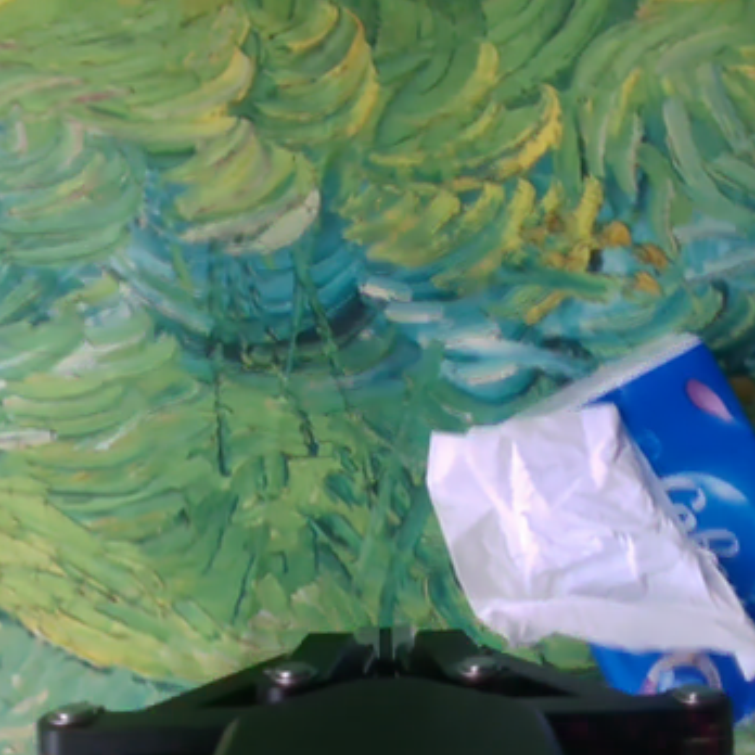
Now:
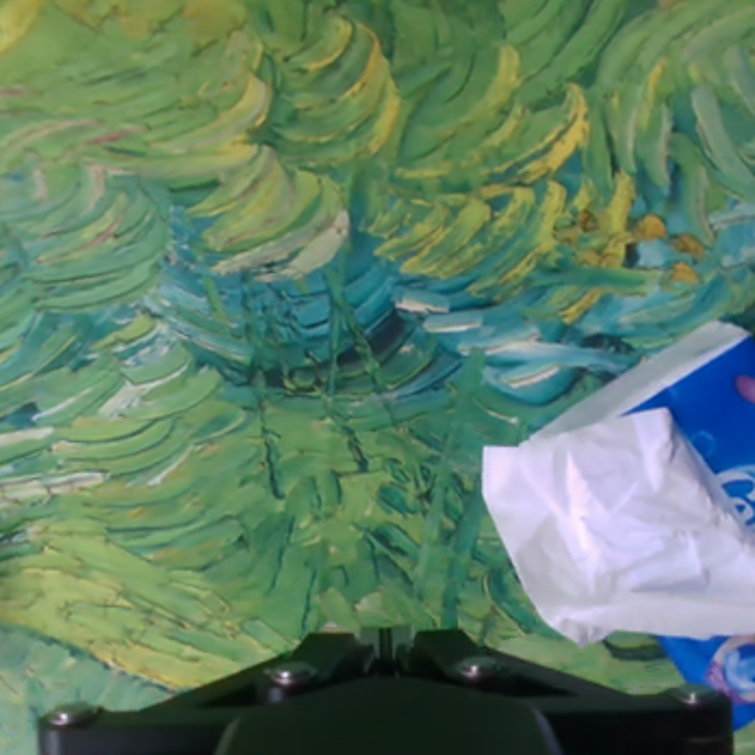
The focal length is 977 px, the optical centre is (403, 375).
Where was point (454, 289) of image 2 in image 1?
[418, 279]
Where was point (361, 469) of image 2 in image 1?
[310, 454]
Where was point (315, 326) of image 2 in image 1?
[278, 303]
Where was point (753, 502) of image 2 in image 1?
[697, 512]
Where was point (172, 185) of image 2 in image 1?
[149, 149]
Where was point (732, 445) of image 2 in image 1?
[679, 452]
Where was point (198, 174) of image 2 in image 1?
[175, 141]
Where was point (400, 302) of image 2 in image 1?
[363, 287]
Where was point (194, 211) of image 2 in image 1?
[167, 176]
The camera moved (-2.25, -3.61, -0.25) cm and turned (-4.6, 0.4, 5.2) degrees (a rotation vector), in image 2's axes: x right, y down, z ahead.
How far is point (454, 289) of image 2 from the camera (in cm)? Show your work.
Match in image 1: (418, 279)
Lens distortion: small
Corrected for the turn = (418, 279) rotated by (4.6, -0.4, -5.2) degrees = (399, 198)
Parallax in y = 198 - 289 = -91 px
Pixels from centre = 198 - 375 = -177 px
Depth = (focal length × move down - pixels from centre × move ahead) / parallax = (977 × (-3.61) - (-177) × (-0.25)) / (-91) = (-3526.97 - 44.25) / (-91) = -3571.22 / (-91) = 39.2 cm
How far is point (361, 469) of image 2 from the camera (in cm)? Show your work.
Match in image 1: (310, 454)
Lens distortion: small
Corrected for the turn = (310, 454) rotated by (4.6, -0.4, -5.2) degrees = (307, 384)
Parallax in y = 384 - 469 = -85 px
Pixels from centre = 384 - 375 = 9 px
Depth = (focal length × move down - pixels from centre × move ahead) / parallax = (977 × (-3.61) - 9 × (-0.25)) / (-85) = (-3526.97 - (-2.25)) / (-85) = -3524.72 / (-85) = 41.5 cm
